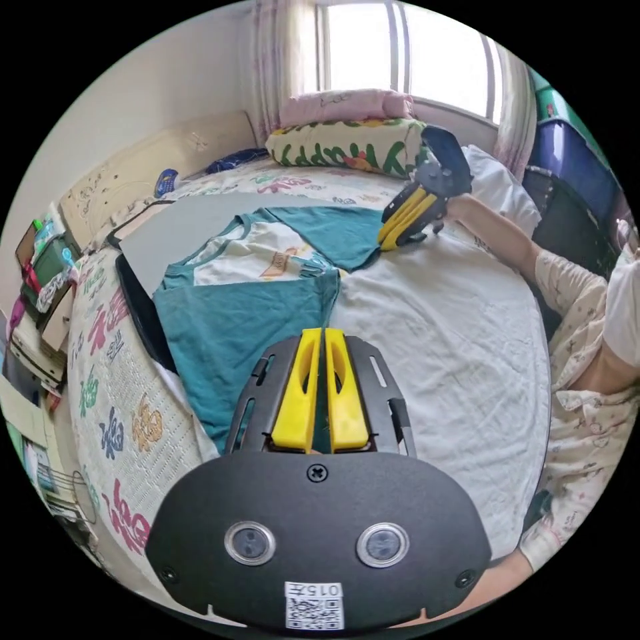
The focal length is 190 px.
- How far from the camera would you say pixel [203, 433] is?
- 0.168 meters
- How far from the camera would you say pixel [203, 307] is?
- 0.267 meters
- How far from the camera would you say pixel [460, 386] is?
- 0.198 meters
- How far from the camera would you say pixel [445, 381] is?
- 0.203 meters
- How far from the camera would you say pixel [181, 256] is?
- 0.378 meters
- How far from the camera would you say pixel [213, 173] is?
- 1.244 meters
